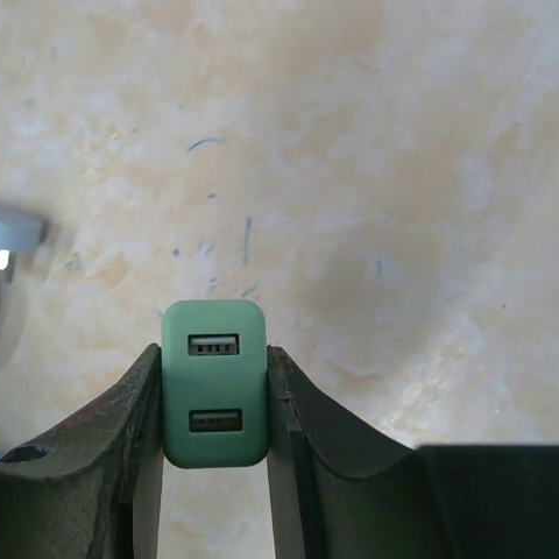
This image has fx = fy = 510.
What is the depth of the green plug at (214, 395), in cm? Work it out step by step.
Physical size ≈ 3.8 cm
Endpoints: (212, 301), (216, 466)
Apparent size = √((216 - 212)² + (466 - 301)²) = 165 px
Depth = focal length · physical size / apparent size = 510 · 3.8 / 165 = 11.7 cm
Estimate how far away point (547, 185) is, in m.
0.22
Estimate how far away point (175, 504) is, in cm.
27.8
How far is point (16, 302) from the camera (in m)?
0.30
